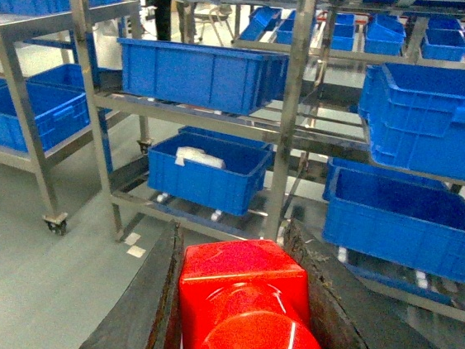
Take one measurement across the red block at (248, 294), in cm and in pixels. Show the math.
Real size ≈ 3.1 cm
Edge pixels: (180, 294), (307, 294)
Size in pixels = 307 − 180 = 127 px
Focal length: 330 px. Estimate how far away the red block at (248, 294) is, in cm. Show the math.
Distance from the camera = focal length × real size / size in pixels = 330 × 3.1 / 127 = 8.1 cm
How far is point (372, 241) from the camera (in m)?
1.049
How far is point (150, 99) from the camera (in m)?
1.073
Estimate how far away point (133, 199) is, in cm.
128.9
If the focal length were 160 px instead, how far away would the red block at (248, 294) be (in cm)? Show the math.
Distance from the camera = focal length × real size / size in pixels = 160 × 3.1 / 127 = 3.9 cm
